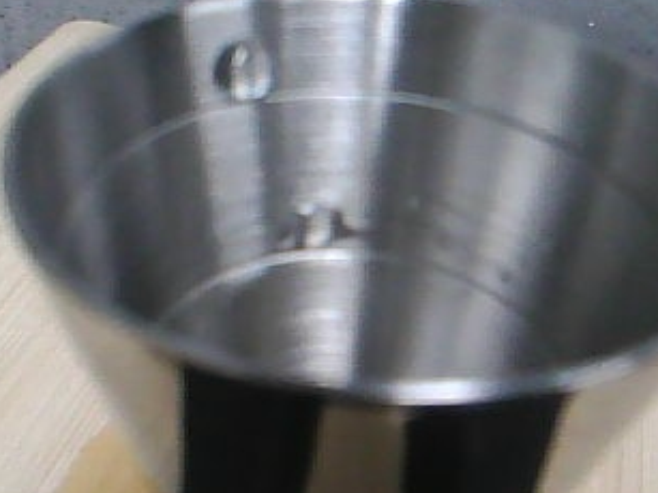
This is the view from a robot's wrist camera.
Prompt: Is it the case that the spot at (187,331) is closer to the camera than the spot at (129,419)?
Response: No

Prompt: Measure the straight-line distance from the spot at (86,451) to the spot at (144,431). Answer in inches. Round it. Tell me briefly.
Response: Roughly 5 inches in a straight line.

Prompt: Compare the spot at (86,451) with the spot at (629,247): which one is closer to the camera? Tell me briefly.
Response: Closer: the spot at (629,247)

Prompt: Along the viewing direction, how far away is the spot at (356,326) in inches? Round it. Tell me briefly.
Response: 4 inches, roughly.

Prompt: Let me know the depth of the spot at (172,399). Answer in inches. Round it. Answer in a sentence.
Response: That's 2 inches.

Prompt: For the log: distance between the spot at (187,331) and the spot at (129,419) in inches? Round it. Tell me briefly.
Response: About 1 inch, straight-line.

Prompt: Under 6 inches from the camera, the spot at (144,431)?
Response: Yes

